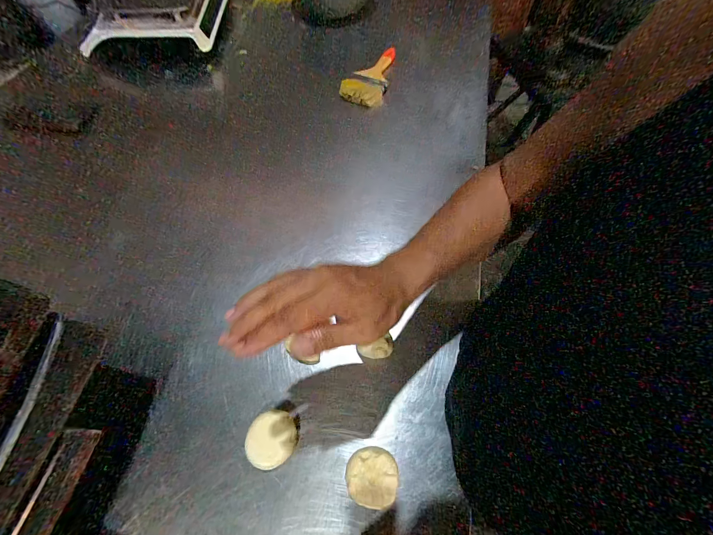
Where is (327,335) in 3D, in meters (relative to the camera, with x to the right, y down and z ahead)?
(-0.021, 0.050, 0.225)

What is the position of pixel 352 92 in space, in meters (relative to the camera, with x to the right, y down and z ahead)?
(-0.009, -0.405, 0.715)

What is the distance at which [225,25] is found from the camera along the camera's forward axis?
787mm

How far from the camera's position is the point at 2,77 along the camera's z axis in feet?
4.811

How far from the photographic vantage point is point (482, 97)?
2.347 ft

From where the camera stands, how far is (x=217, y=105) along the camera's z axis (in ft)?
2.976

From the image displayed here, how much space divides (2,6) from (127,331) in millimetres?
1947

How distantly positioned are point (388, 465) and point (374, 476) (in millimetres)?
21

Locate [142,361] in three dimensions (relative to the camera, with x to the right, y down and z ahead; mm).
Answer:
(-316, 138, 454)

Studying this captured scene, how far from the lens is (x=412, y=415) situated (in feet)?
1.391

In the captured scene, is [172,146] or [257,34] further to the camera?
[172,146]

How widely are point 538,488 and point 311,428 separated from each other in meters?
0.283

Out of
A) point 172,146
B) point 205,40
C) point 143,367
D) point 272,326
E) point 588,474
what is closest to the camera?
point 272,326

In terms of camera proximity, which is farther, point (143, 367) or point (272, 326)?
point (143, 367)

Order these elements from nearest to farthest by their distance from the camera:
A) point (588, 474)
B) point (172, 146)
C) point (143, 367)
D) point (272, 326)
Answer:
point (272, 326)
point (588, 474)
point (143, 367)
point (172, 146)

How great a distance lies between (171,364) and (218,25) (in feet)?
2.685

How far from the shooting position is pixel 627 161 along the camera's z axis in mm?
331

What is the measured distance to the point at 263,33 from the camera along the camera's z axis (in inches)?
33.76

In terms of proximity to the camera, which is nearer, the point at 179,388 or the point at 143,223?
the point at 179,388

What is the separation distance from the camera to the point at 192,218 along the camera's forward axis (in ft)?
3.217

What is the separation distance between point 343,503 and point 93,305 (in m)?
0.943

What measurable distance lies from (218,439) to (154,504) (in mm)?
96

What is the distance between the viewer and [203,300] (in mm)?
981
